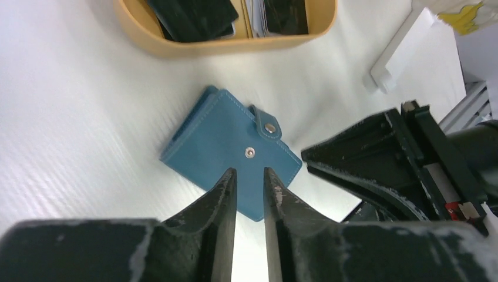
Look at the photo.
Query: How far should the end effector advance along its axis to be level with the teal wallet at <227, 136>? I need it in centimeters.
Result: 5.4 centimeters
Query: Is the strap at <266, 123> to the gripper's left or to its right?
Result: right
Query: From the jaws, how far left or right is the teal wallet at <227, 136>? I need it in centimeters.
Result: left 1.8 centimeters
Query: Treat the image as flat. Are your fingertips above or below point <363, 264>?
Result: above
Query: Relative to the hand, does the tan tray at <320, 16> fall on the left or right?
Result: right
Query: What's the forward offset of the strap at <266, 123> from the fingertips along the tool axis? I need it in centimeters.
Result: 7.1 centimeters
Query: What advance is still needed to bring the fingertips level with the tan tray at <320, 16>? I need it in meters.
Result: 0.163 meters
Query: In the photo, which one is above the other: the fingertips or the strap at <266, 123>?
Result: the strap at <266, 123>
